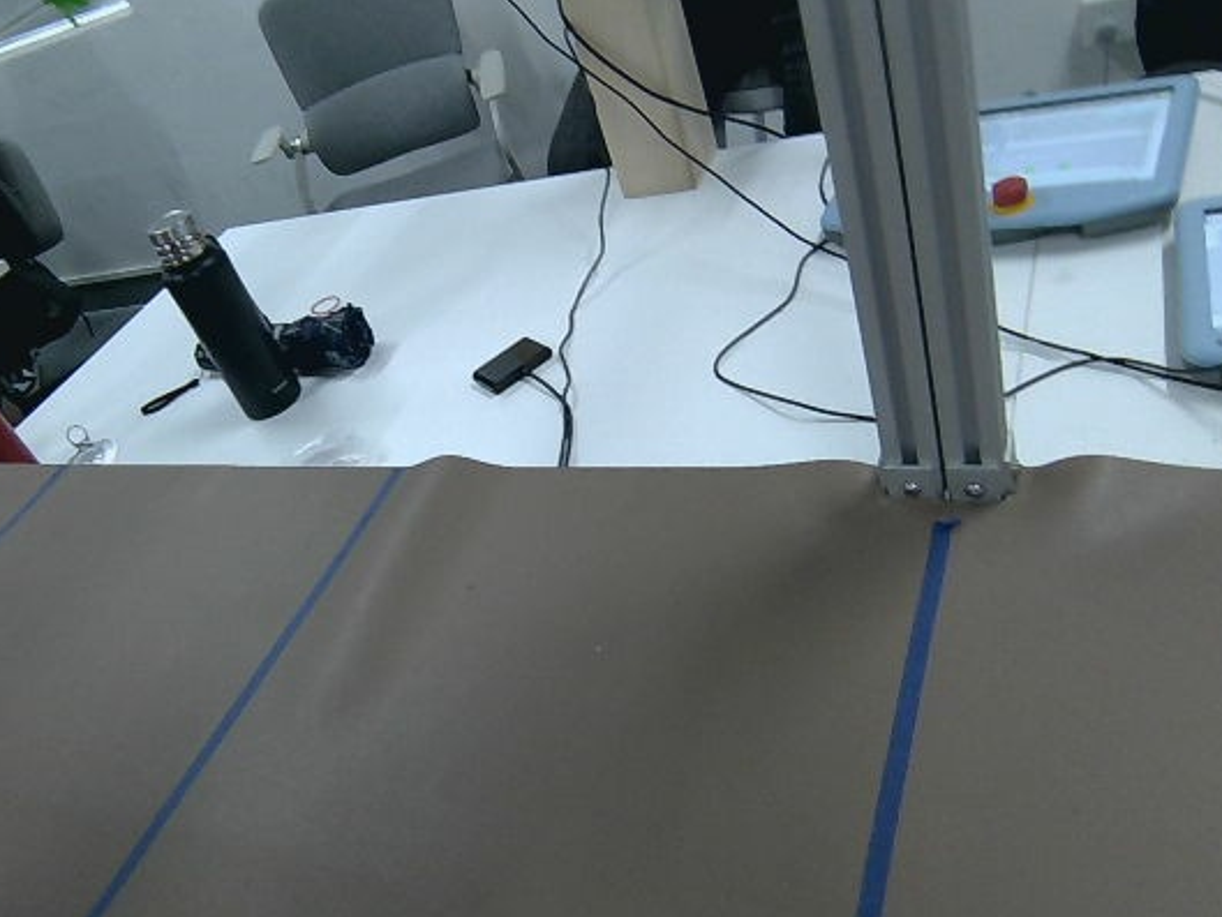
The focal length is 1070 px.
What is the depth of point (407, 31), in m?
2.37
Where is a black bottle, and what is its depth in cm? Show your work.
Pixel: (202, 280)
Edges: (165, 218), (281, 412)
Span in pixels = √((281 − 165)² + (412 − 218)²) = 226 px
Physical span ≈ 23.2 cm
Depth = focal length × physical span ÷ span in pixels = 1070 × 23.2 ÷ 226 = 109.8 cm
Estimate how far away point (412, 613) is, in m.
0.68
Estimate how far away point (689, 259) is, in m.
1.12
